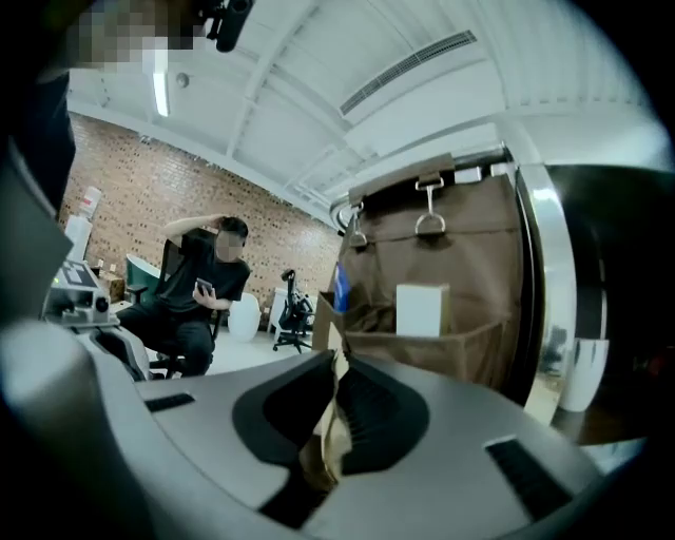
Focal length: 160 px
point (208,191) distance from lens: 195.6 cm
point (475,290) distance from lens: 11.3 cm
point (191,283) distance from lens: 77.9 cm
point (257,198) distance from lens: 247.1 cm
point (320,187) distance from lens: 273.5 cm
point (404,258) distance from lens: 17.5 cm
